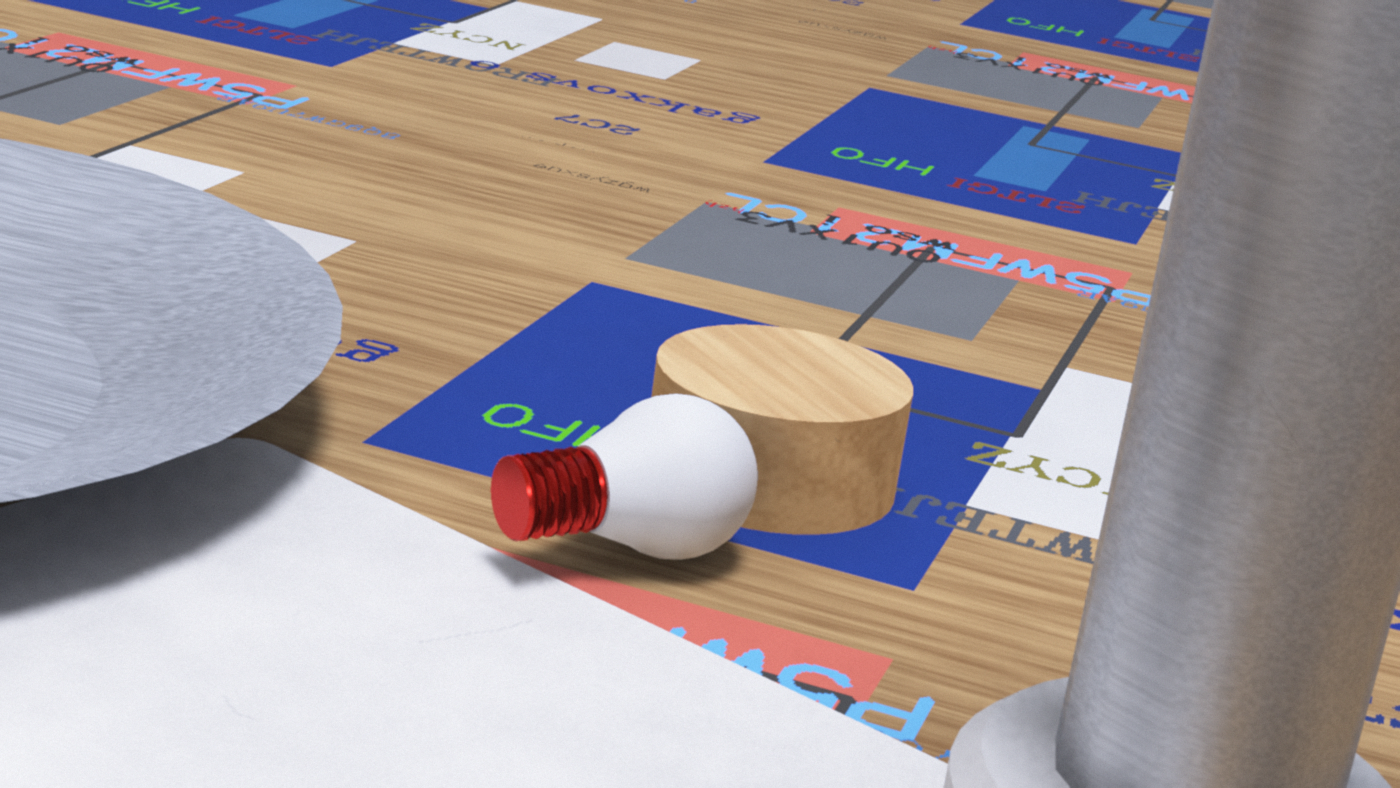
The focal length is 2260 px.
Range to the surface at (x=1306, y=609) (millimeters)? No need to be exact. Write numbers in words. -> two hundred ninety-two millimetres
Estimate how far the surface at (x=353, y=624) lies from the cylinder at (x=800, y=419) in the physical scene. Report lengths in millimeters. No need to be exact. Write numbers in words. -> one hundred five millimetres
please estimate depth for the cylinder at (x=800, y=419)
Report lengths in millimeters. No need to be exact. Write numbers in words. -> four hundred sixty millimetres
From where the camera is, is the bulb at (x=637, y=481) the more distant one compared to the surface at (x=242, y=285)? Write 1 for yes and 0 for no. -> 0
